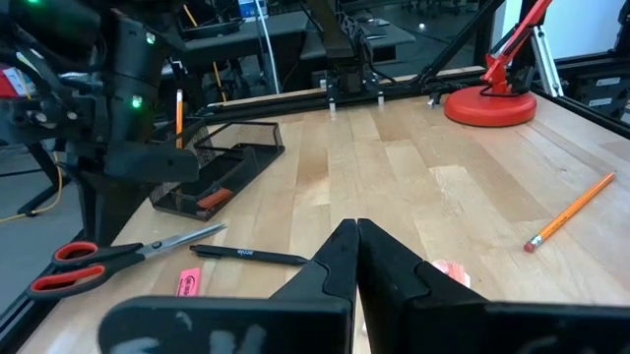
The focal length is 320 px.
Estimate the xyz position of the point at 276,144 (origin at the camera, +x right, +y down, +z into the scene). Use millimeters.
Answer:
(-71, -61, 545)

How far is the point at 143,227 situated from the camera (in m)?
0.42

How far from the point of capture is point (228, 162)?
48.2 centimetres

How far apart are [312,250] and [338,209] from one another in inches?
2.87

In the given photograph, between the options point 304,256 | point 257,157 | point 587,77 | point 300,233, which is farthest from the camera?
point 587,77

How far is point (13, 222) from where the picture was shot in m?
2.09

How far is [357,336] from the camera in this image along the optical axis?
0.25m

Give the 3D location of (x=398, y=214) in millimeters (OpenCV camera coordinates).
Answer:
(94, 41, 371)

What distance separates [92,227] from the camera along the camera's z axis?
12.02 inches

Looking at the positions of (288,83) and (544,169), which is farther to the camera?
(288,83)

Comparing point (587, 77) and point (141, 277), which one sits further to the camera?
point (587, 77)

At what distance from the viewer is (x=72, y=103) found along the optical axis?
0.819 ft

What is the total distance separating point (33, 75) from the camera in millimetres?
237

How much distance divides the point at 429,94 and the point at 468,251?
462 mm

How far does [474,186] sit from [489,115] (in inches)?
7.40

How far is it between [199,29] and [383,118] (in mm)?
733

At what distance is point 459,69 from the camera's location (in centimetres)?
76.9

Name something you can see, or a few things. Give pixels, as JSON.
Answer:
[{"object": "orange pencil", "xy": [179, 113]}]
